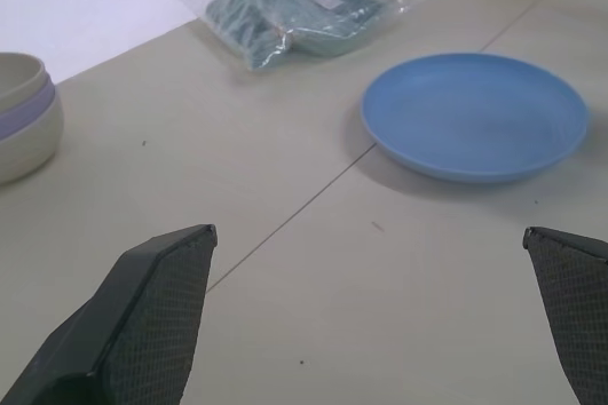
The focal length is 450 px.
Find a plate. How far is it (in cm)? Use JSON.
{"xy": [476, 117], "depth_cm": 42.2}
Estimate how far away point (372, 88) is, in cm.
44.7
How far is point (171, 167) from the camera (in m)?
0.426
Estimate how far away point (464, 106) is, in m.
0.435
